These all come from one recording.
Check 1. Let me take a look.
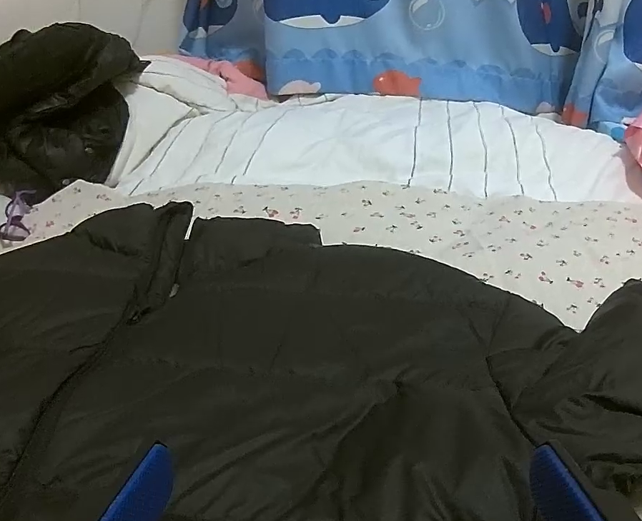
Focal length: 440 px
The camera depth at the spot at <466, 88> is 38.5 inches.
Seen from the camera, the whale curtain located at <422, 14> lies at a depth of 36.0 inches.
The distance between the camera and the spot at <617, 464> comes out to 5.7 inches.
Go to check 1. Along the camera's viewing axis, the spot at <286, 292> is 13.6 inches out.
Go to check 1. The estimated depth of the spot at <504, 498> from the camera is 5.9 inches.
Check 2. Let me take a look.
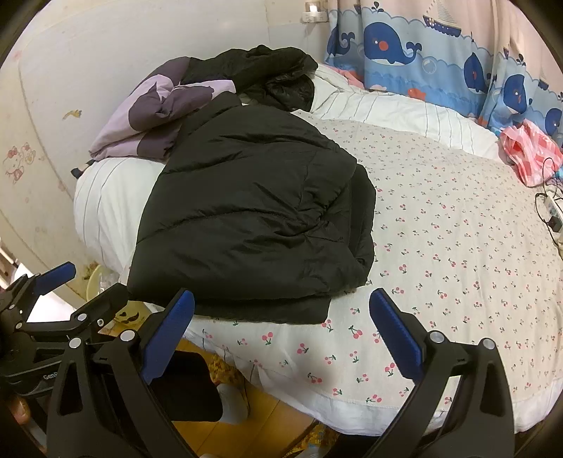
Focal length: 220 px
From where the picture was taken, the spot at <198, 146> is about 12.4 inches away.
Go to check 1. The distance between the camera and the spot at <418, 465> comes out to 6.7 inches.
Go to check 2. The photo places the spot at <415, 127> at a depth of 27.4 inches.
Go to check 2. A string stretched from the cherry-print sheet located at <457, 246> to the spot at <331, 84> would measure 38.3 inches.
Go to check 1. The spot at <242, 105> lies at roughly 38.6 inches from the camera.
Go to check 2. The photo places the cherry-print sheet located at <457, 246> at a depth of 13.2 inches.
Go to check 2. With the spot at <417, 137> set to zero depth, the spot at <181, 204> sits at -16.1 inches.
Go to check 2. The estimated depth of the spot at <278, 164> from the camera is 10.8 inches.
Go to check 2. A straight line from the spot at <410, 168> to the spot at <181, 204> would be 23.2 inches long.
